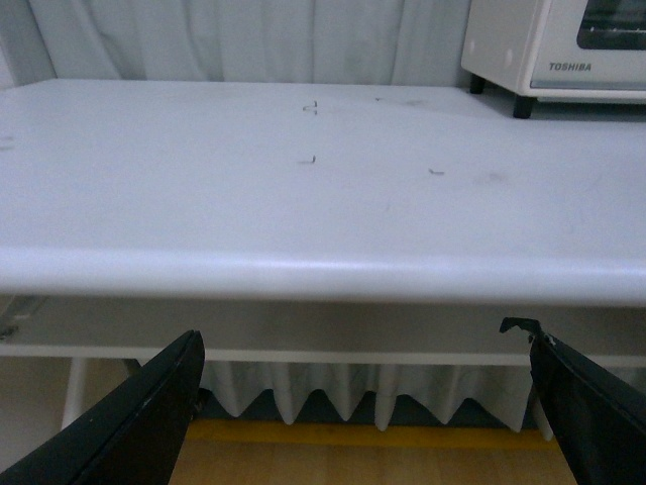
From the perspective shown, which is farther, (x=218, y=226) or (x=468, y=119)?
(x=468, y=119)

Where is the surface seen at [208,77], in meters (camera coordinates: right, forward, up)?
(-0.171, 0.599, 0.255)

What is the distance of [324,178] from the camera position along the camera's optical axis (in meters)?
0.336

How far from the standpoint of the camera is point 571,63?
0.422m

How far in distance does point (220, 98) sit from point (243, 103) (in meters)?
0.047

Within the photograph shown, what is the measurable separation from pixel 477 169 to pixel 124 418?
1.144 feet

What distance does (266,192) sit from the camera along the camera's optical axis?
30.9 cm

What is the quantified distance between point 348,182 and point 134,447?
279 mm

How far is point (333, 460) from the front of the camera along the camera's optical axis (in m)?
0.894

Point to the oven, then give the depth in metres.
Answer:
(565, 52), 0.416 metres

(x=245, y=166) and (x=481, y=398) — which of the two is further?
(x=481, y=398)

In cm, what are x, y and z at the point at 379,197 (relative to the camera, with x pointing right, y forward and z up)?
(4.3, 30.5, 3.8)

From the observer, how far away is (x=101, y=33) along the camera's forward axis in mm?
568

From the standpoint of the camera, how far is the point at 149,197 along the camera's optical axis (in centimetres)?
29.9

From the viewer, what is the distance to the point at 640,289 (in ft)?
0.755

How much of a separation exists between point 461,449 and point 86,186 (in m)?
0.927

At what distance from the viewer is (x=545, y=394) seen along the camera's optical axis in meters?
0.092

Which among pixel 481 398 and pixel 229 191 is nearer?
pixel 229 191
